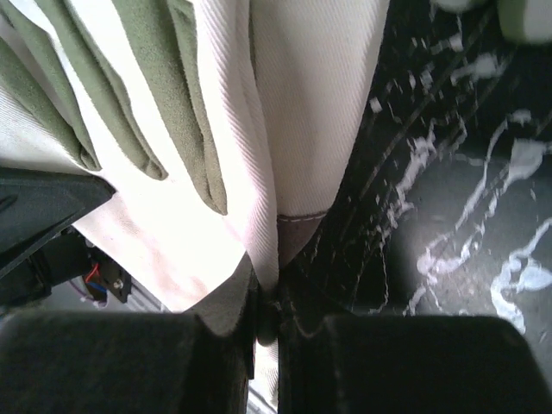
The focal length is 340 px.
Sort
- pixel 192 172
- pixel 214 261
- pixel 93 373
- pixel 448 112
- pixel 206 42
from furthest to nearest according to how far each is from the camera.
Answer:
pixel 448 112, pixel 214 261, pixel 192 172, pixel 206 42, pixel 93 373

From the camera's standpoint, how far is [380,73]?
0.191m

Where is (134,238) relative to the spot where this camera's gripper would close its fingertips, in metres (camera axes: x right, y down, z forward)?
(-0.063, -0.007, 0.005)

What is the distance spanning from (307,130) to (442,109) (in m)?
0.127

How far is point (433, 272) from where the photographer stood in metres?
0.205

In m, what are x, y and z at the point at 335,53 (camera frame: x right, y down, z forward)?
(0.013, -0.034, 0.073)

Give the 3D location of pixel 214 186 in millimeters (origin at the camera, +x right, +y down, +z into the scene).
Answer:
(-19, -7, 105)

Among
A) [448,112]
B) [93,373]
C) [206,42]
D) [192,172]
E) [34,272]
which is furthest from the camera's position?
[34,272]

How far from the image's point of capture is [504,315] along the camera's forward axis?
18.7 centimetres

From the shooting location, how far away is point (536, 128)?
0.513ft

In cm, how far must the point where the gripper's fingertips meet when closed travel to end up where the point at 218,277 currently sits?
2.8

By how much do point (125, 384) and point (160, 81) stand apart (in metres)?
0.080

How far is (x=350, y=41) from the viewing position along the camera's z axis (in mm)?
72

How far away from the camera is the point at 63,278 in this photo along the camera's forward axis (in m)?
0.450

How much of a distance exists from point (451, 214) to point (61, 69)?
193mm

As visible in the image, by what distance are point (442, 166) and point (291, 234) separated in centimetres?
12.3

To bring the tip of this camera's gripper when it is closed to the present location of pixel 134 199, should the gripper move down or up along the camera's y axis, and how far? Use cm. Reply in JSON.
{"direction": "up", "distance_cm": 2.4}

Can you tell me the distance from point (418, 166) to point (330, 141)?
0.126 m

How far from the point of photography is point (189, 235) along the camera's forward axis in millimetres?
143

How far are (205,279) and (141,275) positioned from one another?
35 mm

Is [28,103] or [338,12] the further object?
[28,103]

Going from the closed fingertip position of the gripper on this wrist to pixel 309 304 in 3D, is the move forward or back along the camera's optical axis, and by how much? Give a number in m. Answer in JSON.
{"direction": "back", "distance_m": 0.064}

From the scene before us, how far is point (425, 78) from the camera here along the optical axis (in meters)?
0.178

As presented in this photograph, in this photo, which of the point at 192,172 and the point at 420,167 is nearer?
the point at 192,172

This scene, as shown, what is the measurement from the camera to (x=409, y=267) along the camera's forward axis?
0.698ft

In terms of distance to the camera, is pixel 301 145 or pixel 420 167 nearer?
pixel 301 145

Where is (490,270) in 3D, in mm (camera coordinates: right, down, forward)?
(118, 33, 185)
